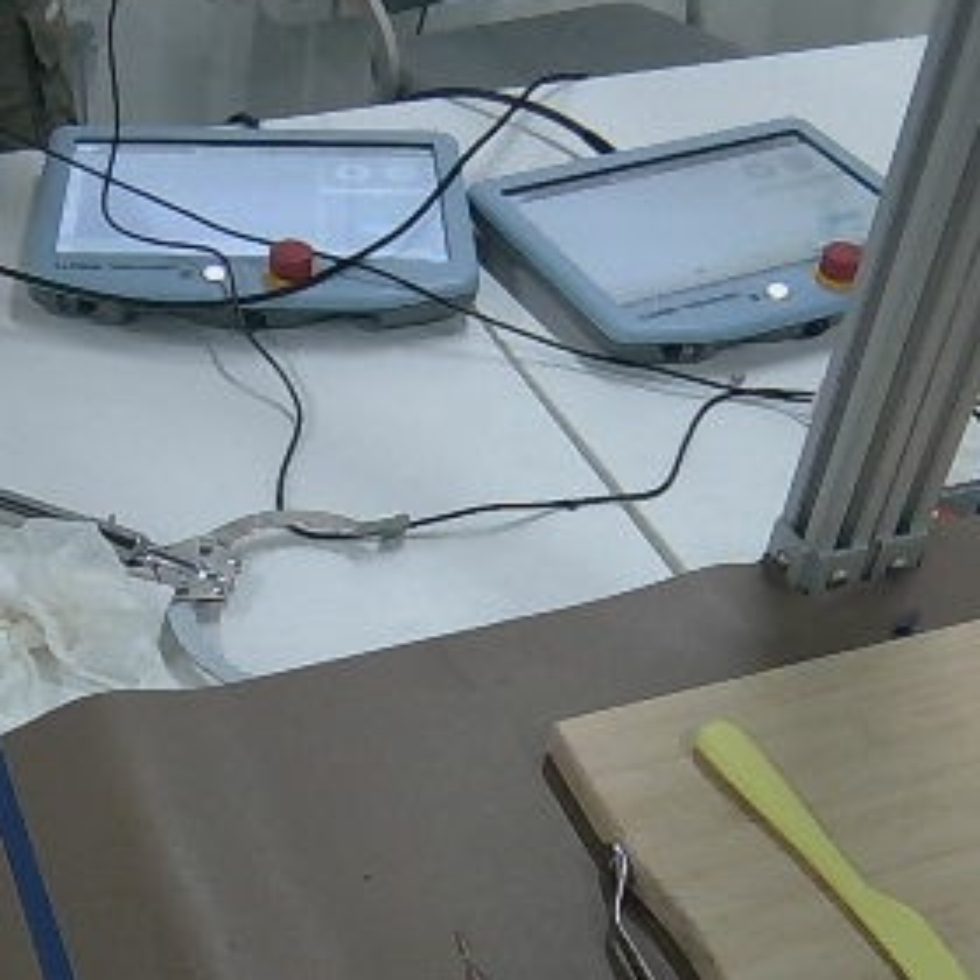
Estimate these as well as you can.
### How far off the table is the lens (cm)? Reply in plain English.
The camera is at 48.1 cm.

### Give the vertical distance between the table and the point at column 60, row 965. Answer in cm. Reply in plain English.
It's 0.0 cm up.

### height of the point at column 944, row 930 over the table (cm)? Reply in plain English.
Its height is 1.7 cm.

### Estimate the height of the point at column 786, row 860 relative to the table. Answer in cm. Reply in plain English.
It's 1.6 cm up.

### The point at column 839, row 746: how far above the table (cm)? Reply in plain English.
It's 1.6 cm up.

